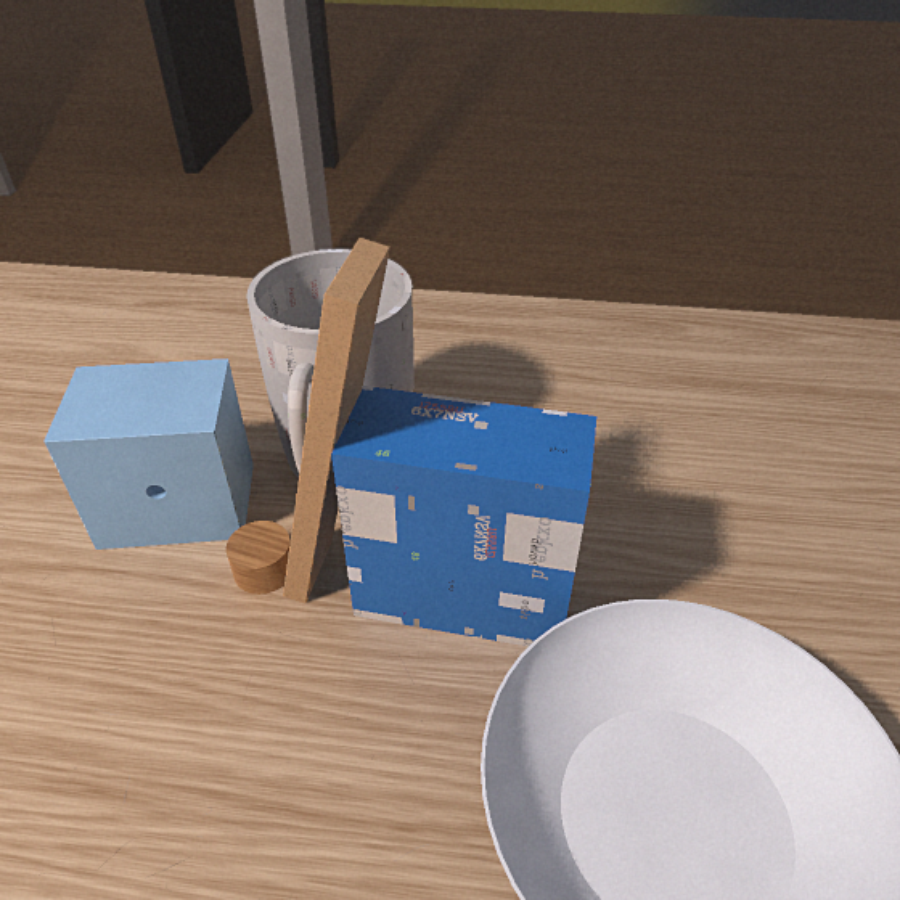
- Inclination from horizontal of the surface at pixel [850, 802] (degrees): 44
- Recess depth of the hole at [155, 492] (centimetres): 0.6
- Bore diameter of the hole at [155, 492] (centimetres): 1.1
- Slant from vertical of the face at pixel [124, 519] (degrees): 0
